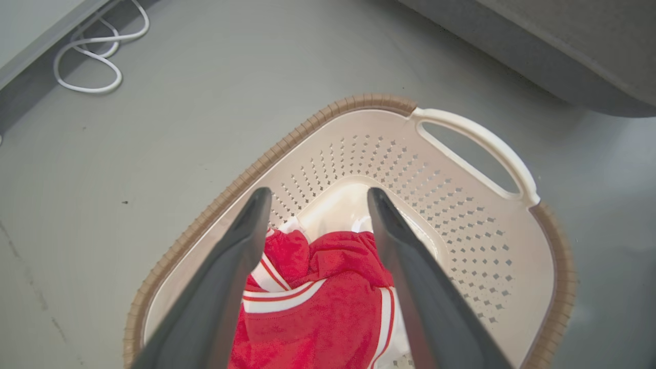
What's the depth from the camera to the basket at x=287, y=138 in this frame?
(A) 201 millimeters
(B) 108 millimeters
(A)
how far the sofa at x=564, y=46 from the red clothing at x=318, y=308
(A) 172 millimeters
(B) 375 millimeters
(B)
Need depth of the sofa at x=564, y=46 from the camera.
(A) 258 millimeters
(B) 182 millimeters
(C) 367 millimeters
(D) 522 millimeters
(A)
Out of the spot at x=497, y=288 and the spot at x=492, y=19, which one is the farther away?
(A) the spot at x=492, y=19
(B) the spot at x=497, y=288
(A)
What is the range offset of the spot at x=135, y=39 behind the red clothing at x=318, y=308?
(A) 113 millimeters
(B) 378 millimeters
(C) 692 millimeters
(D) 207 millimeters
(D)
